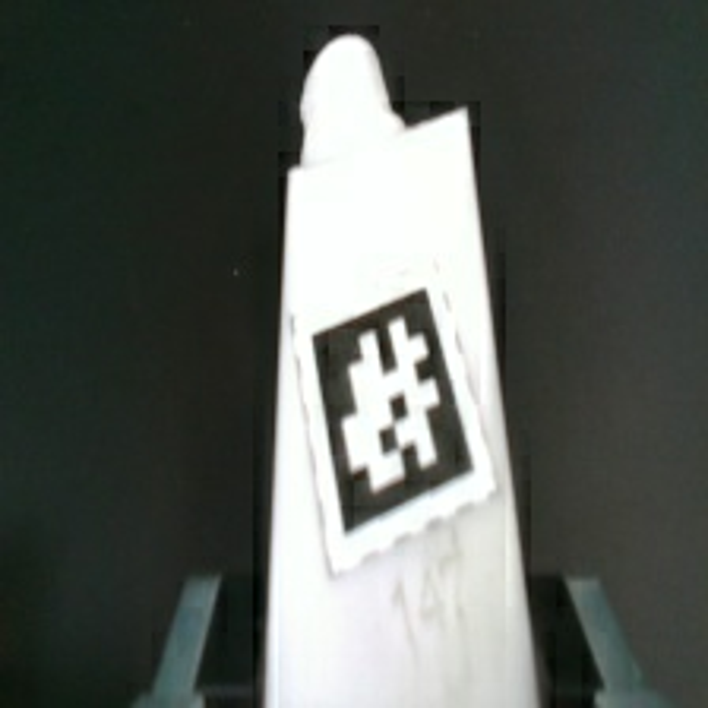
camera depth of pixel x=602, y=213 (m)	0.138
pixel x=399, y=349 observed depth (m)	0.070
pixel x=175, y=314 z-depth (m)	0.122
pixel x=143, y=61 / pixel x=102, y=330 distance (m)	0.055
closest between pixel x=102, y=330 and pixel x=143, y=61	pixel x=102, y=330
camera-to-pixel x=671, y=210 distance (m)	0.139
